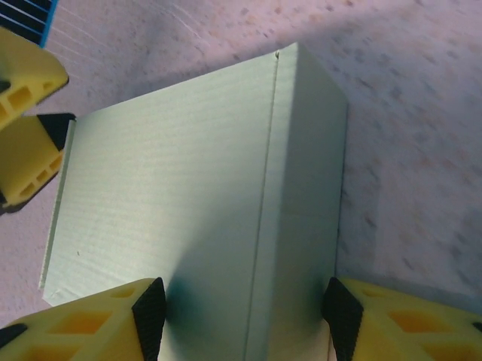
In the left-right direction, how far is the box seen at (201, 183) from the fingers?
1.4 centimeters left
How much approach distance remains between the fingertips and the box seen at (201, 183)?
1.6 centimeters
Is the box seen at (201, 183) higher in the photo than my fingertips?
yes
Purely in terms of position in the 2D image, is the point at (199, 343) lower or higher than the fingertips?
lower
